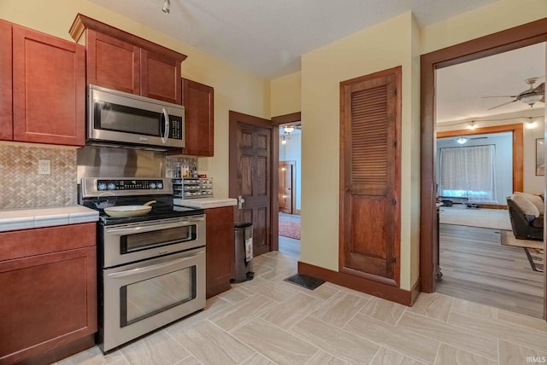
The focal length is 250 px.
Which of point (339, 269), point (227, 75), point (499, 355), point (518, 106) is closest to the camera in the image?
point (499, 355)

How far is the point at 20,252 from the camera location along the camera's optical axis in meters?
1.53

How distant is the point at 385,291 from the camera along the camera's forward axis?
261cm

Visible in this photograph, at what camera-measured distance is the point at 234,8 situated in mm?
2414

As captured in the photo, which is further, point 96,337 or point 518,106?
point 518,106

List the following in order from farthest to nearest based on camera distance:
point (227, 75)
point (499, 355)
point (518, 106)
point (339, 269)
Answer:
point (518, 106), point (227, 75), point (339, 269), point (499, 355)

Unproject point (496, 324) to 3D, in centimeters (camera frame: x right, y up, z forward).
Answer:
(188, -120, 215)

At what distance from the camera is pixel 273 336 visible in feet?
6.57

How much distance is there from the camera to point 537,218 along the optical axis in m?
4.86

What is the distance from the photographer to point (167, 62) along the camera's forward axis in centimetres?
246

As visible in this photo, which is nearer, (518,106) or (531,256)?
(531,256)

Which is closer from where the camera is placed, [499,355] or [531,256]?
[499,355]

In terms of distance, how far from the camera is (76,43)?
6.40 feet

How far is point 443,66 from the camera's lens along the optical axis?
274 centimetres

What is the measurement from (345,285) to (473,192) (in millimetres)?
10450

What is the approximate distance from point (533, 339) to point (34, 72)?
4164mm

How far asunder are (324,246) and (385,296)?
0.83 metres

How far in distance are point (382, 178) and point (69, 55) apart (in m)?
2.94

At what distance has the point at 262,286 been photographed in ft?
9.52

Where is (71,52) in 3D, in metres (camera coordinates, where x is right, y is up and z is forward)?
(-1.54, 0.99, 1.93)

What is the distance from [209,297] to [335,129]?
91.8 inches

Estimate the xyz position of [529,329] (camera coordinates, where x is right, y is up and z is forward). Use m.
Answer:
(2.09, -1.20, 2.07)

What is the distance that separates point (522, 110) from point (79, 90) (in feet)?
31.5
